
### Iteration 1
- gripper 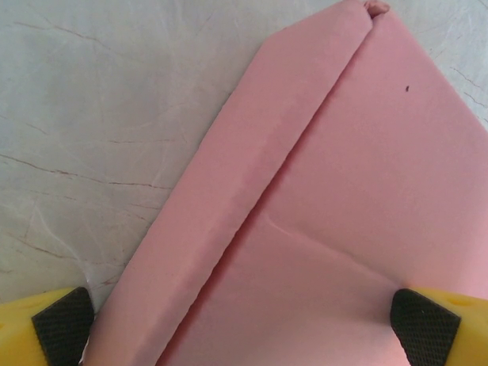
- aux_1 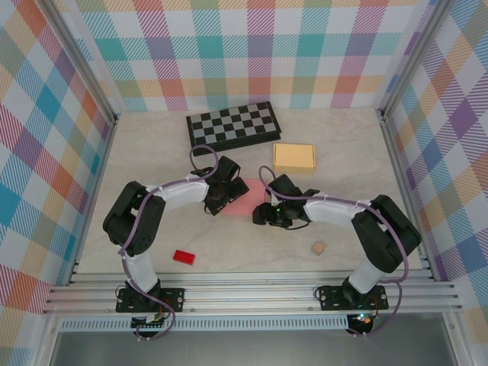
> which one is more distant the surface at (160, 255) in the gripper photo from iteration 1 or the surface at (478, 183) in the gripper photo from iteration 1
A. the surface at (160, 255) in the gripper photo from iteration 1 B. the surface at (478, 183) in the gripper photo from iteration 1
B

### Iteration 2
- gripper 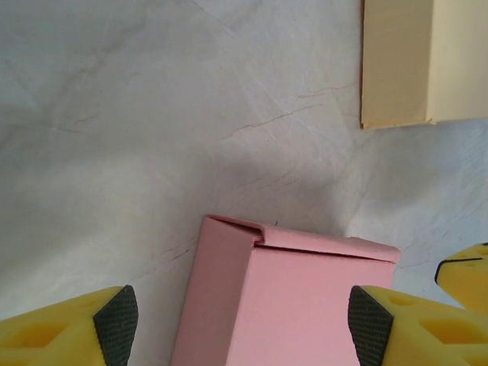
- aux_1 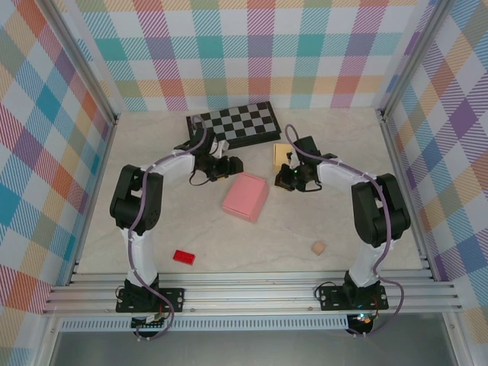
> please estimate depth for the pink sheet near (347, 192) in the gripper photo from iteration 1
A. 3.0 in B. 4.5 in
A
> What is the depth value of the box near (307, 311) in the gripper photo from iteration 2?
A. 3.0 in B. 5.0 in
B
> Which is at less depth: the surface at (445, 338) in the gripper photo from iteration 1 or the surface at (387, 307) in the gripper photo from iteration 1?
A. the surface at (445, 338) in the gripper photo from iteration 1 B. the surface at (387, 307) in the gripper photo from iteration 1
A
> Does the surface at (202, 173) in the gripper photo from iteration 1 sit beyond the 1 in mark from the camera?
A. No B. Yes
B
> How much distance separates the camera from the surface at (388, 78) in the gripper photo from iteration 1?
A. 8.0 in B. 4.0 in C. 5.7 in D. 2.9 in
D
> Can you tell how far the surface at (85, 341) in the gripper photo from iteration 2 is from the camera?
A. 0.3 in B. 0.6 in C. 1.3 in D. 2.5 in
D
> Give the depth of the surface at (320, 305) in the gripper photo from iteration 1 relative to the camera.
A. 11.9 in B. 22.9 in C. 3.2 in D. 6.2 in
C
